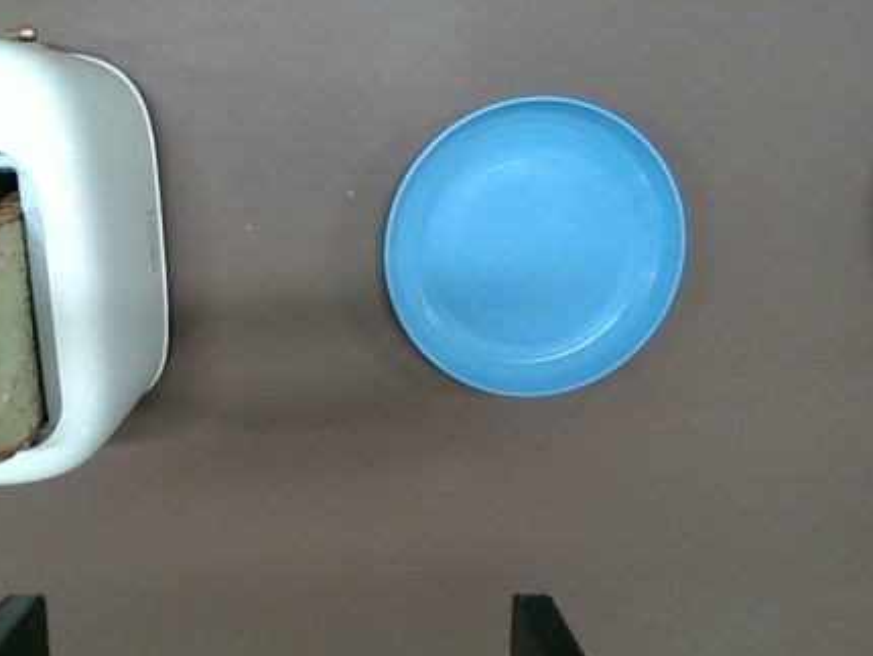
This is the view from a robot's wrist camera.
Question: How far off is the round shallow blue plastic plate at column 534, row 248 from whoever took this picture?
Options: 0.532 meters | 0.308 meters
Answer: 0.532 meters

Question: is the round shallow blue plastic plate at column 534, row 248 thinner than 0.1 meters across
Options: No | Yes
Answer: No

